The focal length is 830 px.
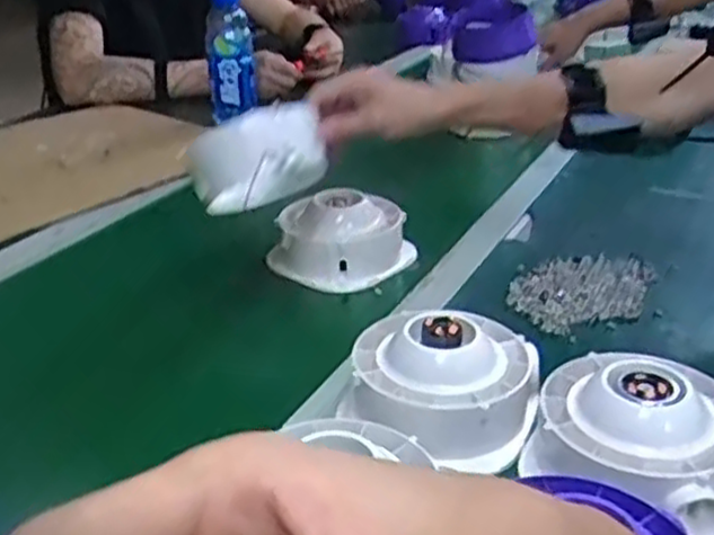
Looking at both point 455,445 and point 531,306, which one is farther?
point 531,306

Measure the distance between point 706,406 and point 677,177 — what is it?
50.4 cm

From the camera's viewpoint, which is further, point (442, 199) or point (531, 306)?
point (442, 199)

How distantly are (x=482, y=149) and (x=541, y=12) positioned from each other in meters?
1.304

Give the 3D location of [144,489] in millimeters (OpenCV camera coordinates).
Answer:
(-40, 42, 158)

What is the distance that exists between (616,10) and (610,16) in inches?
0.77

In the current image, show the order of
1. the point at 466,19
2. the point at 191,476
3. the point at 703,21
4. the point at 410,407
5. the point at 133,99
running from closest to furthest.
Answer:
1. the point at 191,476
2. the point at 410,407
3. the point at 466,19
4. the point at 133,99
5. the point at 703,21

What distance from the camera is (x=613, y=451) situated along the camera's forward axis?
507 millimetres

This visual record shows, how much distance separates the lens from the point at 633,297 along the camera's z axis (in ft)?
2.477

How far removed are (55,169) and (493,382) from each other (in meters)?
0.738

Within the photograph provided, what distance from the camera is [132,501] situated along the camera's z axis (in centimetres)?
15.6

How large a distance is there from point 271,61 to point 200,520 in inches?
50.49

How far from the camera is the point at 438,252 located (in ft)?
4.945

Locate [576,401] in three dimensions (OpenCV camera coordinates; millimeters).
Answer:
(147, 89, 559)

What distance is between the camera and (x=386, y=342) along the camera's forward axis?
2.039 ft

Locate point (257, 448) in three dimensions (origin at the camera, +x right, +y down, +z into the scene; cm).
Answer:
(-2.0, 3.7, 17.0)

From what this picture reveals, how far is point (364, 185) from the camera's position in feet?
4.799

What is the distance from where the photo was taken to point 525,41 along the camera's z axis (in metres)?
1.114

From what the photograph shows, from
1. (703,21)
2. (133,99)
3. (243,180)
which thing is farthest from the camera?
(703,21)

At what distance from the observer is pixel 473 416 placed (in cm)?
56.1

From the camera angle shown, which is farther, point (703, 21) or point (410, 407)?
point (703, 21)

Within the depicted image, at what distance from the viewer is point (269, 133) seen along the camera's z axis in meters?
0.690

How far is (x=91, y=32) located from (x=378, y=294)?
85.3cm
